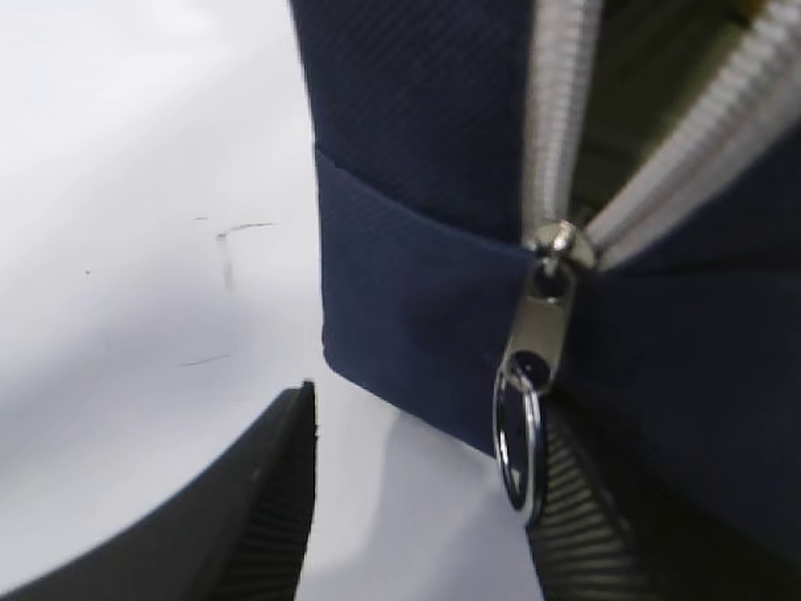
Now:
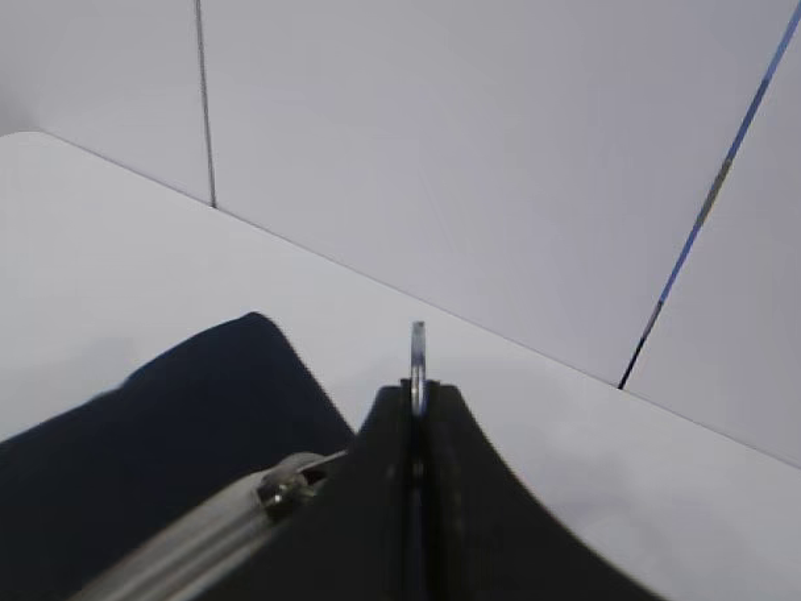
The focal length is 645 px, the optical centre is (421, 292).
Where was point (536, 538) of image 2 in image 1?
on the gripper
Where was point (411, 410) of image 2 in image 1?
on the gripper
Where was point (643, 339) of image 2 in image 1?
out of view
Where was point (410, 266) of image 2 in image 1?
out of view
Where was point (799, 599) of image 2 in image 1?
out of view
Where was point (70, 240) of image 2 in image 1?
out of view
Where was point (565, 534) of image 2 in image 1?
on the gripper
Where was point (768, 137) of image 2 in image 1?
out of view
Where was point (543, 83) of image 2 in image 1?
out of view
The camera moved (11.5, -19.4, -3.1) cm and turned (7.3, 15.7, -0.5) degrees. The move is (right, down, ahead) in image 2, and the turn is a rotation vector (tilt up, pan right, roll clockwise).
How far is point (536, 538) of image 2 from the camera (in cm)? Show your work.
In image 1: it moves with the camera, so can't triangulate
Depth by eye ≈ 7.2 cm
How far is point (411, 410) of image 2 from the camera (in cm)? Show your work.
In image 1: it moves with the camera, so can't triangulate
Depth by eye ≈ 10.6 cm
